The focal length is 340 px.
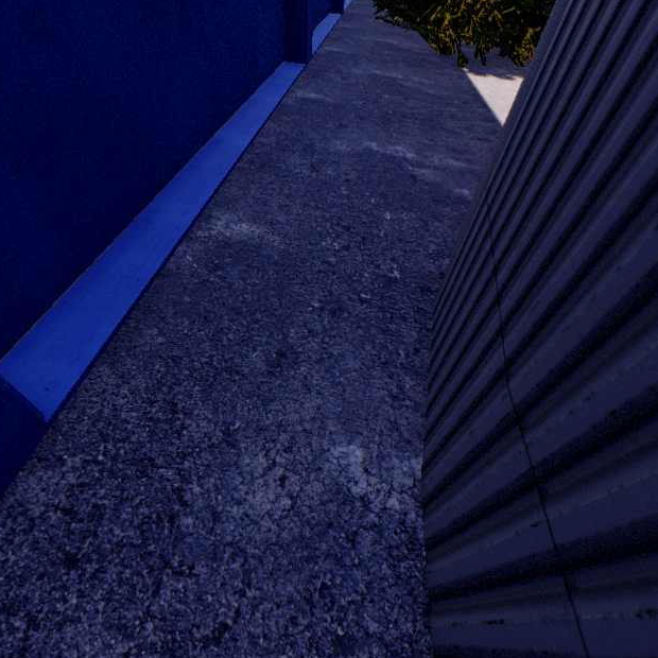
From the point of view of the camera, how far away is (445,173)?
15.0 ft

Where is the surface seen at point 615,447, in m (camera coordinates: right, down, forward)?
(0.57, 0.24, 0.68)

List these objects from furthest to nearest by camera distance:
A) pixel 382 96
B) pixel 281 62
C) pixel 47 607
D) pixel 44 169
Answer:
1. pixel 281 62
2. pixel 382 96
3. pixel 44 169
4. pixel 47 607

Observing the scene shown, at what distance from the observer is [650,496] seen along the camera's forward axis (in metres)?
0.60

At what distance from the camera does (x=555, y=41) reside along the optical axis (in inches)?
59.4

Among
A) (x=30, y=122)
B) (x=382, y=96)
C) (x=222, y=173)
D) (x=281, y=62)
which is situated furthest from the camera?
(x=281, y=62)

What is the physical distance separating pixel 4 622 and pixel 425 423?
82.1 inches

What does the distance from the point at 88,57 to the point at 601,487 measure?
3.57 meters

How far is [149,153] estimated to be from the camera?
10.6 ft

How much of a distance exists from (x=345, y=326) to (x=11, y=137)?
2.29 m

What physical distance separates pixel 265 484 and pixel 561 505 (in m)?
1.35

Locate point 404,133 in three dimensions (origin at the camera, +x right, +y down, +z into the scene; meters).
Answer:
(1.22, -3.14, 5.50)

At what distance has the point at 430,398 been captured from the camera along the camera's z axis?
6.87ft

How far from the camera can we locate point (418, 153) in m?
4.98

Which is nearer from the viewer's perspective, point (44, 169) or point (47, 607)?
point (47, 607)

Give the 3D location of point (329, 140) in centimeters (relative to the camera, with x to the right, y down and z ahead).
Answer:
(0, -276, 501)

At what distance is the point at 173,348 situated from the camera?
2.27 m

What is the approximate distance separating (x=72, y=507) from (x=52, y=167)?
82.0 inches

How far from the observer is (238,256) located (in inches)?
118

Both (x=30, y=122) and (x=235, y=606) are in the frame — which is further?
(x=30, y=122)

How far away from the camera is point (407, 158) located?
4804 mm

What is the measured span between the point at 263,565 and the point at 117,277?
2.27 m

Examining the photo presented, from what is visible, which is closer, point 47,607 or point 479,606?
point 479,606
